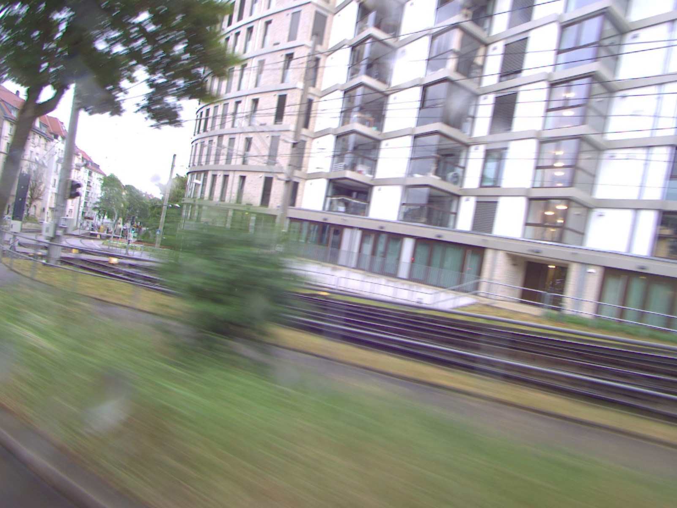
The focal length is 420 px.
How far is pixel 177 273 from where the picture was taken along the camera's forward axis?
3003 mm

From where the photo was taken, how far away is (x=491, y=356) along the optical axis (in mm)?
8143

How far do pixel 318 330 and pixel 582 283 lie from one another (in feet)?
50.5

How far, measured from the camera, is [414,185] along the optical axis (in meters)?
24.1

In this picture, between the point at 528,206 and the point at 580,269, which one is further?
the point at 528,206

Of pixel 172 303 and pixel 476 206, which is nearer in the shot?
pixel 172 303

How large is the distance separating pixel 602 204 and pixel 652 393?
16322 mm

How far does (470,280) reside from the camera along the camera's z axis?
767 inches

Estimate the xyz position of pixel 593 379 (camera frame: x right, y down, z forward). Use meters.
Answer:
(4.54, 2.15, 7.22)

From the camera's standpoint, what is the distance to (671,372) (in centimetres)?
948

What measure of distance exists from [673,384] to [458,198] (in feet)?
60.4

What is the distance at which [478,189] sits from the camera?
2342 cm

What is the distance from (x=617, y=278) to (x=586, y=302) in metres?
1.65

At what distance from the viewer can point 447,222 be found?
85.4ft

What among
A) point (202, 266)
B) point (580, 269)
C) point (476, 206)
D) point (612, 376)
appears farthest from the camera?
point (476, 206)

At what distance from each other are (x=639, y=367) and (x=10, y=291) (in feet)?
39.8

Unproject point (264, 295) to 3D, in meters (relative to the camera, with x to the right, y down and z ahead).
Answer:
(-0.57, 0.31, 3.27)

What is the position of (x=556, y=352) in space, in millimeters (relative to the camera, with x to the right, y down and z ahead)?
(5108, 2205, 9548)

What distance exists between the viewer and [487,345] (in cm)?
959

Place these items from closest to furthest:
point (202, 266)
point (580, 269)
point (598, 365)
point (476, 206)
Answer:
point (202, 266) → point (598, 365) → point (580, 269) → point (476, 206)

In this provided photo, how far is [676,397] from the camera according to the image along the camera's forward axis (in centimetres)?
655

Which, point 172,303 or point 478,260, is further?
point 478,260

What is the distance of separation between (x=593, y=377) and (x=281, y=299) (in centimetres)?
634
